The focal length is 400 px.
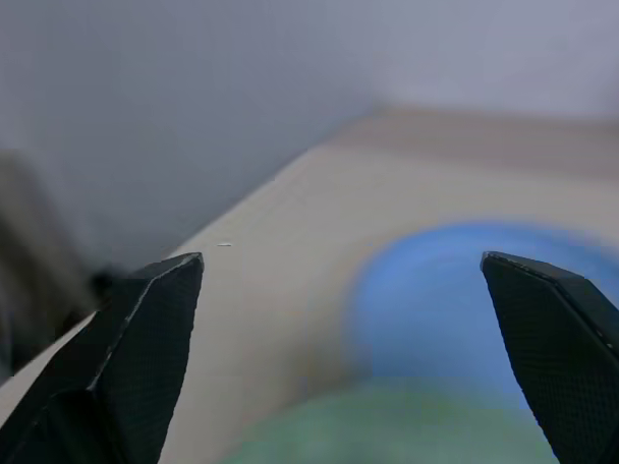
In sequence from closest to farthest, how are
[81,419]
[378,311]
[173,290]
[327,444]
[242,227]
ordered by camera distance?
[81,419], [173,290], [327,444], [378,311], [242,227]

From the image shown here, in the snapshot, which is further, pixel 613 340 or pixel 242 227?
pixel 242 227

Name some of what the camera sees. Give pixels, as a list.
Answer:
- blue plate (461, 292)
- green plate (388, 433)

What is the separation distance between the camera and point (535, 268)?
8.4cm

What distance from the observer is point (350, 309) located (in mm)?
261

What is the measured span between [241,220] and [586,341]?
34.5 cm

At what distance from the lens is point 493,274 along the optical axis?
9.8 cm

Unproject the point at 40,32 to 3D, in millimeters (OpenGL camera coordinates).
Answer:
(-561, 418, -822)

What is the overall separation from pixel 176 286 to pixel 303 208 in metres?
0.318

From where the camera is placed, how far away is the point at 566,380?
0.070 metres

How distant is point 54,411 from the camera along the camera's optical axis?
0.185 ft

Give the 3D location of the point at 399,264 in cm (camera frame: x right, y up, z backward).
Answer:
(6.5, -2.3, -29.2)

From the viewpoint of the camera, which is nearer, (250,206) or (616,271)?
(616,271)

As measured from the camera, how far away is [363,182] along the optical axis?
44.1 cm

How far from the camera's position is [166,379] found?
0.253ft

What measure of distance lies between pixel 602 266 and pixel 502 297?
24.0 cm

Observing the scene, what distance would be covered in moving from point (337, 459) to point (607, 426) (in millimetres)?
135

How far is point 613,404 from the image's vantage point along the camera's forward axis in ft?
0.198
